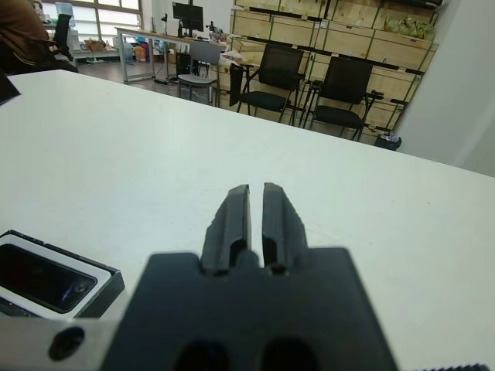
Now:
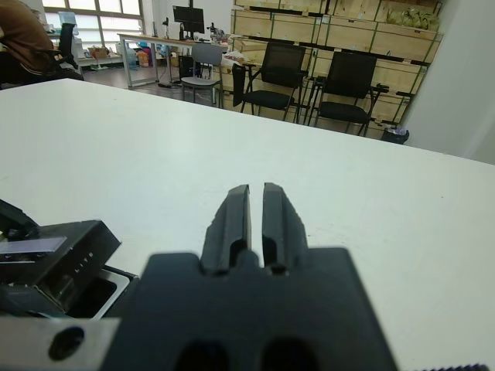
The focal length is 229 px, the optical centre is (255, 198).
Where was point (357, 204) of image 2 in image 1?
[349, 207]
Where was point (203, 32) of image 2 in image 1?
[201, 30]
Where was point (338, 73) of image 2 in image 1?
[334, 78]
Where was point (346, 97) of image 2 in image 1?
[342, 102]
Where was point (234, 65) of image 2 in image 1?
[232, 64]
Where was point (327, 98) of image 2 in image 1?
[323, 102]
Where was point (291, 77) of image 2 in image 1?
[289, 80]
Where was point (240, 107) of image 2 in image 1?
[236, 106]
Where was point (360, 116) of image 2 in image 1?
[355, 121]
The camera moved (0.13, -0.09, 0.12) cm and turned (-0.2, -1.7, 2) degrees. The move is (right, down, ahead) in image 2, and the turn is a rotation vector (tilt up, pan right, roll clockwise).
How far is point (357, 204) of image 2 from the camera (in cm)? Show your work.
Same point in image 1: (349, 207)
Lens distortion: small
With the camera's turn undone = (349, 207) rotated by (0.2, 1.7, -2) degrees = (357, 203)
Disparity in y = 203 - 204 = -1 px, too small to triangulate
Estimated depth ≈ 33.6 cm
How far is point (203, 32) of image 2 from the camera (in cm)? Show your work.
Same point in image 1: (201, 30)
Lens distortion: small
With the camera's turn undone = (201, 30) rotated by (0.2, 1.7, -2) degrees = (202, 32)
Disparity in x = 202 - 203 = -1 px, too small to triangulate
Estimated depth ≈ 380.4 cm
